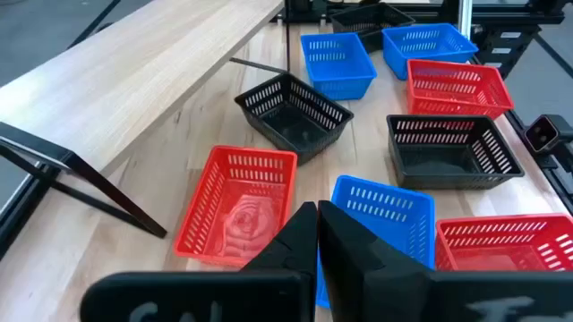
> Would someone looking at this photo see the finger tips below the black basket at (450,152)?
Yes.
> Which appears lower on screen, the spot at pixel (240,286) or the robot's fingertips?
The spot at pixel (240,286) is lower in the camera image.
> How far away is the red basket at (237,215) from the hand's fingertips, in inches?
Around 11.7 inches, I'd say.
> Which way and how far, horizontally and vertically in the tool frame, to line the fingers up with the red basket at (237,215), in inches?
You'd move 3.2 inches left and 5.6 inches down.
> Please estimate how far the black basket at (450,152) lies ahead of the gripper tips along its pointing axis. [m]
0.350 meters.
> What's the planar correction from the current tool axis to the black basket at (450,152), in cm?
It's 25.0 centimeters right and 8.7 centimeters down.
